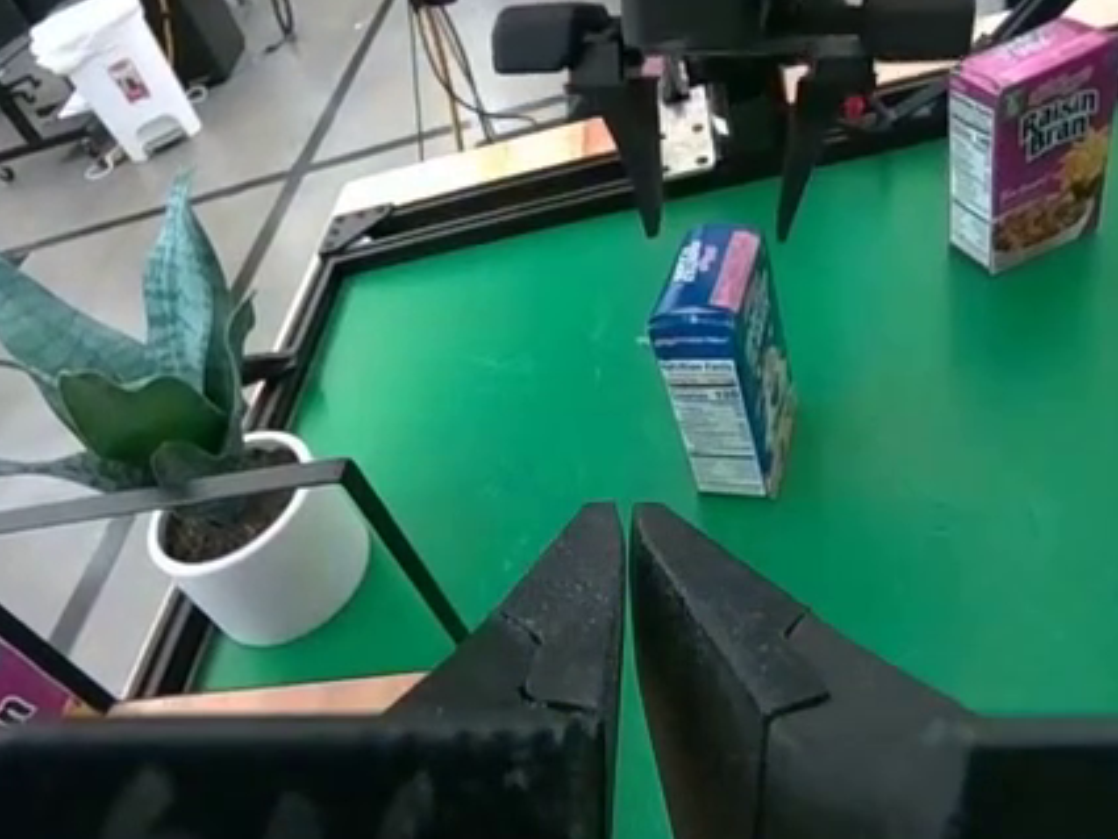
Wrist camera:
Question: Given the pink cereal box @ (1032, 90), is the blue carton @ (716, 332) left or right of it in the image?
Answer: left

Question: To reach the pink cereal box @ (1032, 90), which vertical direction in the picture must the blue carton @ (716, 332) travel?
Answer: up

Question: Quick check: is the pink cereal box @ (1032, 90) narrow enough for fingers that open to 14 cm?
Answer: yes

